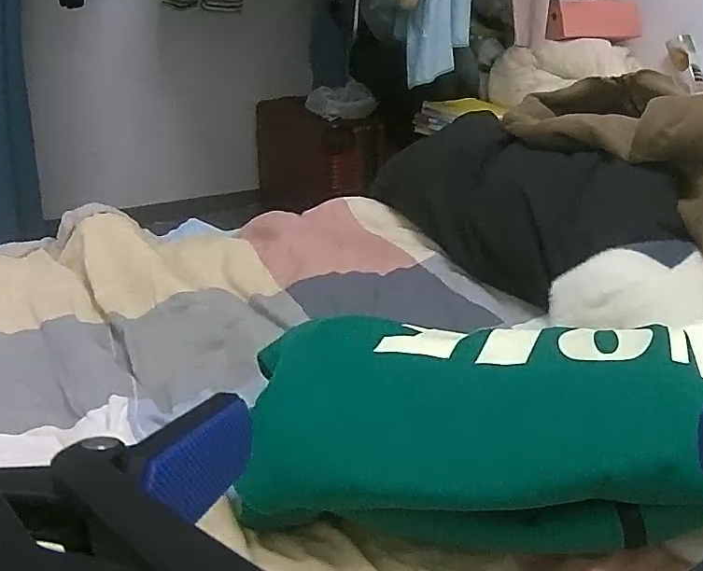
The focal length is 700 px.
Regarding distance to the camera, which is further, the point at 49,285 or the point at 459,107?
the point at 459,107

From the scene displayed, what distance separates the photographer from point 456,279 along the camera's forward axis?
2.654 feet

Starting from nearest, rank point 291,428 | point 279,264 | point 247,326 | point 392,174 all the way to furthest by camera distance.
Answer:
1. point 291,428
2. point 247,326
3. point 279,264
4. point 392,174

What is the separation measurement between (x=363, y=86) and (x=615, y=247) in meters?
1.665

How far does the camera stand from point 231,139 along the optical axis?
95.75 inches

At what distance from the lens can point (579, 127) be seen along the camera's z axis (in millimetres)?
794

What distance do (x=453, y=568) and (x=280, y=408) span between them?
0.157 meters

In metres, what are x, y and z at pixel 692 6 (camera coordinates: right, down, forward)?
(1.041, -0.877, 1.860)

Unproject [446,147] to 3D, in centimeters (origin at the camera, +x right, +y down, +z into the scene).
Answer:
(13.1, -19.2, 95.5)

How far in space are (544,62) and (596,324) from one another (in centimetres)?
149.6

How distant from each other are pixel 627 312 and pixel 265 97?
199.3 centimetres

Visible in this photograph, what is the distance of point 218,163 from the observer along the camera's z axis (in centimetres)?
245.0

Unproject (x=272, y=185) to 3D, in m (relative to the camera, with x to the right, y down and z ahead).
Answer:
(-0.282, -0.346, 2.418)

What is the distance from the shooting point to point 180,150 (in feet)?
7.786

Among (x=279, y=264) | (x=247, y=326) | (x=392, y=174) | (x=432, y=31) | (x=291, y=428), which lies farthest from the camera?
(x=432, y=31)

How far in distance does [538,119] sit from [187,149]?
1.763 meters

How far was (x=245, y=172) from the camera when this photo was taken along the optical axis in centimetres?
251.3

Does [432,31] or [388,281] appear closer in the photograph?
[388,281]

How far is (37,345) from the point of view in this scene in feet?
2.204

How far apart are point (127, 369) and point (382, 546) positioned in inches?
12.67

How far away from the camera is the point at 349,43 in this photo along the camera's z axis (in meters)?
2.255

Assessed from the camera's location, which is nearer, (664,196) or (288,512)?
(288,512)

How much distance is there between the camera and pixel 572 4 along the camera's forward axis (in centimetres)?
186.8
